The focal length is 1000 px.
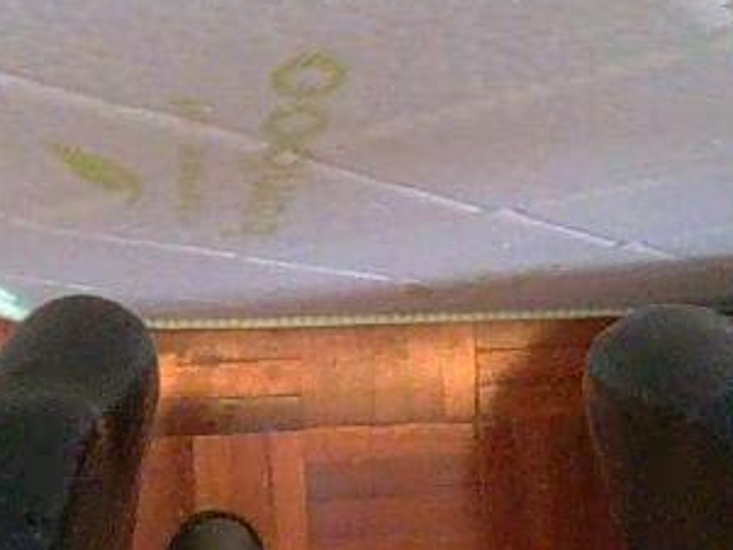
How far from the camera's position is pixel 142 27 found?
6.16 inches

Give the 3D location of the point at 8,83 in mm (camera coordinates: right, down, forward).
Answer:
(-65, -35, 177)

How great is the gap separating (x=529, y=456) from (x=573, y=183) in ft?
1.440

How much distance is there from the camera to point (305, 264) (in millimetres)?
415

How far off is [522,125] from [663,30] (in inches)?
2.06

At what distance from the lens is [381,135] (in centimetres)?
22.2

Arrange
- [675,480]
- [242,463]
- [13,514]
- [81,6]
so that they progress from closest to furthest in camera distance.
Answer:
[13,514]
[675,480]
[81,6]
[242,463]

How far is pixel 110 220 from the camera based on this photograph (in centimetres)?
29.9

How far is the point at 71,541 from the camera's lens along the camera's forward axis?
0.067 metres

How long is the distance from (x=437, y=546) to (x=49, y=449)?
631mm

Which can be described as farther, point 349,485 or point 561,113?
point 349,485

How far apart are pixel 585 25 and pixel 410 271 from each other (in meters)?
0.290

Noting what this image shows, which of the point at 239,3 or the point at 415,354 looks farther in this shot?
the point at 415,354

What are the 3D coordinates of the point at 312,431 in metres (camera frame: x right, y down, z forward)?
(-0.037, 0.107, 0.665)

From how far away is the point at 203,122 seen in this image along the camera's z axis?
207 mm

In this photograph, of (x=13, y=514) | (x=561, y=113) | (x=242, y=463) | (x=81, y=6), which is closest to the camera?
(x=13, y=514)

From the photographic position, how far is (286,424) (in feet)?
2.175

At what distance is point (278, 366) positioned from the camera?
26.17 inches

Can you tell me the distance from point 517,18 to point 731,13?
0.112 ft

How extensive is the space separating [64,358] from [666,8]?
11.4cm

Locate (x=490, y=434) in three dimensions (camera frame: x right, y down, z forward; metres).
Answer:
(0.084, 0.110, 0.685)

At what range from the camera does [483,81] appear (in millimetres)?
187

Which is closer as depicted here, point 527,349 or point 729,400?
point 729,400
